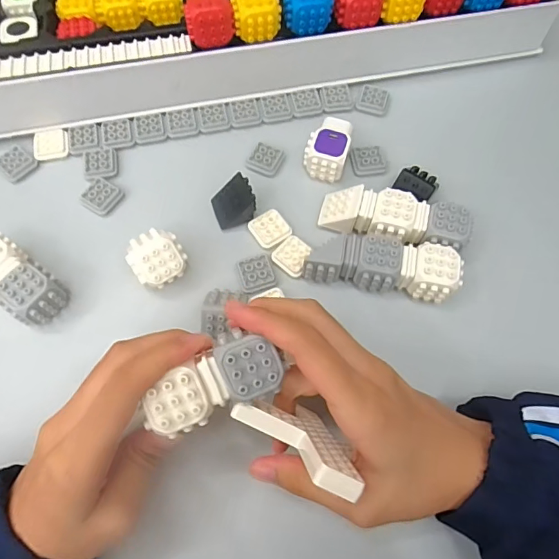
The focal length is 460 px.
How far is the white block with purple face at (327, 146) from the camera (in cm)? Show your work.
Edges: (336, 117), (317, 180)
Physical size ~ 5.4 cm
Apparent size = sqrt((336 - 317)**2 + (180 - 117)**2) = 66 px
Distance = focal length * physical size / apparent size = 460 * 5.4 / 66 = 37.6 cm
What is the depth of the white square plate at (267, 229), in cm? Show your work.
Edges: (254, 239), (284, 219)
Physical size ~ 2.8 cm
Apparent size = sqrt((284 - 254)**2 + (239 - 219)**2) = 36 px
Distance = focal length * physical size / apparent size = 460 * 2.8 / 36 = 35.8 cm
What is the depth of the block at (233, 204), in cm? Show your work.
Edges: (230, 179), (247, 223)
Physical size ~ 3.7 cm
Apparent size = sqrt((247 - 230)**2 + (223 - 179)**2) = 47 px
Distance = focal length * physical size / apparent size = 460 * 3.7 / 47 = 36.2 cm
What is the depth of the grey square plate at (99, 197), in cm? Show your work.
Edges: (112, 183), (90, 211)
Physical size ~ 2.9 cm
Apparent size = sqrt((112 - 90)**2 + (211 - 183)**2) = 36 px
Distance = focal length * physical size / apparent size = 460 * 2.9 / 36 = 37.1 cm
